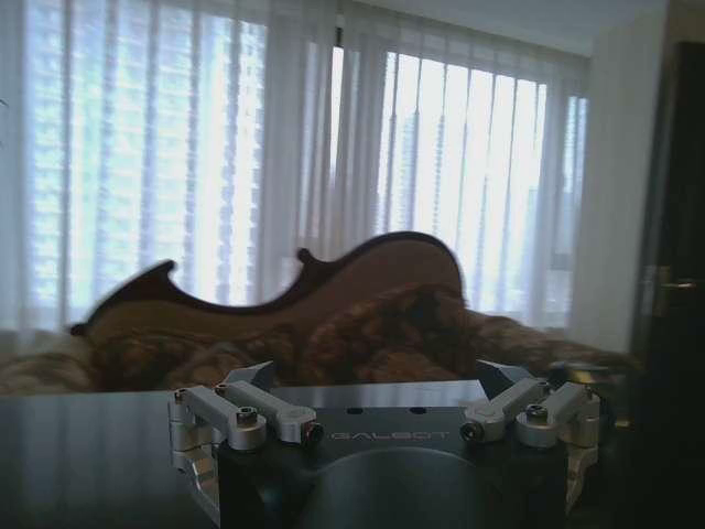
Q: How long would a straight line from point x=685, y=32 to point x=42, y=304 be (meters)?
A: I'd say 3.37m.
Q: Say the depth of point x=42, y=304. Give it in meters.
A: About 2.12m from the camera.
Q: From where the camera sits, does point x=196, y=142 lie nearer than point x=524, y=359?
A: No.
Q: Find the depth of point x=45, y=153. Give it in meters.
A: Point x=45, y=153 sits about 2.07m away.
